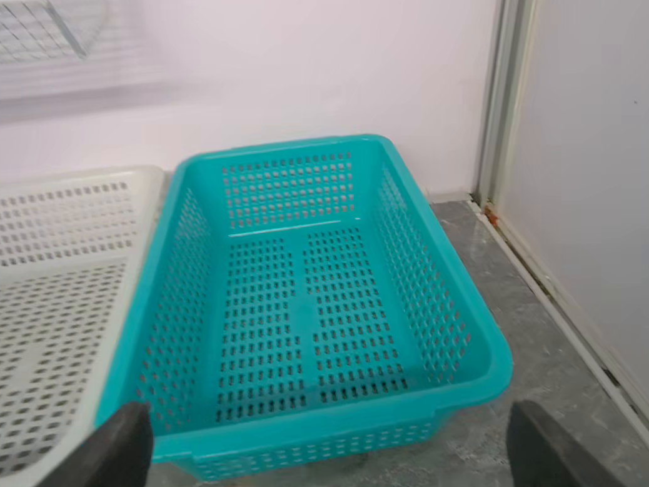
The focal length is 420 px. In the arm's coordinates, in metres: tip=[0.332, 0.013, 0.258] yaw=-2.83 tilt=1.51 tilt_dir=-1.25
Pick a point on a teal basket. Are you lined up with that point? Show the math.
Teal basket: at (331, 412)
Spot straight below the gripper: below the picture
Error right in the picture: about -0.007 m
Error up in the picture: about 0.094 m
Picture right, in the arm's axes = (cos(yaw), sin(yaw)) = (cos(-2.83), sin(-2.83)) = (-0.952, -0.307)
Picture up, in the arm's axes = (-sin(yaw), cos(yaw)) = (0.307, -0.952)
Move = error right * picture right + error up * picture up = -0.007 * (-0.952, -0.307) + 0.094 * (0.307, -0.952) = (0.036, -0.087) m
Target = tip + move = (0.332, 0.013) + (0.036, -0.087) = (0.368, -0.074) m
Distance to move = sqrt(0.036^2 + (-0.087)^2) = 0.094 m
Lined up (within 0.02 m)? 0.094 >= 0.02, so no
